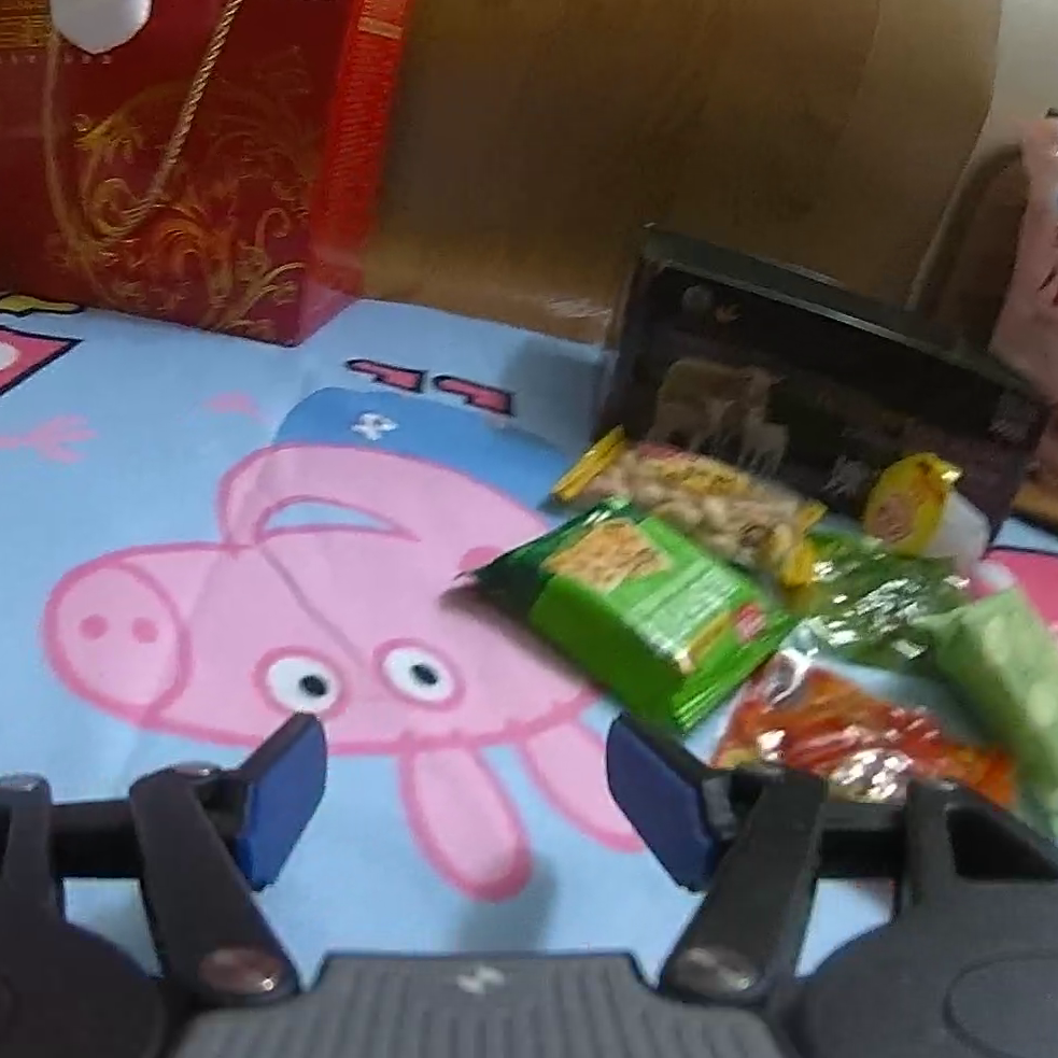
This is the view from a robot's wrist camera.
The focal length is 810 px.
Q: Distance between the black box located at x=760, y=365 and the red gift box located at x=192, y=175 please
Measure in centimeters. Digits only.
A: 26.9
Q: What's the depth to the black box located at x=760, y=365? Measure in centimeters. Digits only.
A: 30.5
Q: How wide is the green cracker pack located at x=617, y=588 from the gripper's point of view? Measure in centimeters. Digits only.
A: 6.9
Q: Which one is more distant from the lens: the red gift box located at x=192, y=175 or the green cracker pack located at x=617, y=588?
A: red gift box
